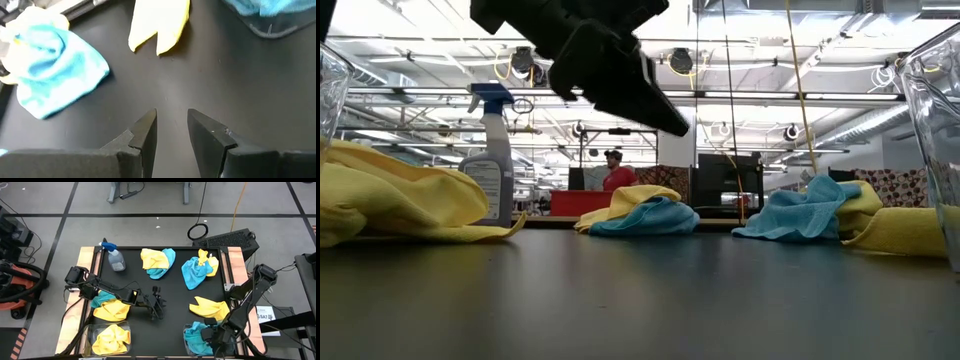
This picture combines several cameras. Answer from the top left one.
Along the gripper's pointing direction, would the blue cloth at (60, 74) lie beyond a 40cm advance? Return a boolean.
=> False
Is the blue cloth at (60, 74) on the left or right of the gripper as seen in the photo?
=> Left, judging by the image.
